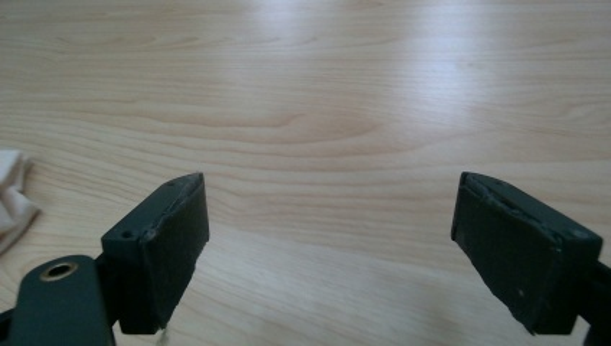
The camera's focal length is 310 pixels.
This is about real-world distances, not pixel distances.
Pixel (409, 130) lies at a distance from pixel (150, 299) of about 15.3 centimetres.
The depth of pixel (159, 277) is 6.7 centimetres.
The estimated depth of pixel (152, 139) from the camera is 20.6 centimetres.
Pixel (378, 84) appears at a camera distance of 20.8 centimetres.
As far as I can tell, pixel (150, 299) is 6.5 centimetres from the camera.
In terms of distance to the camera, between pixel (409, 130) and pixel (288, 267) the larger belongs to pixel (409, 130).
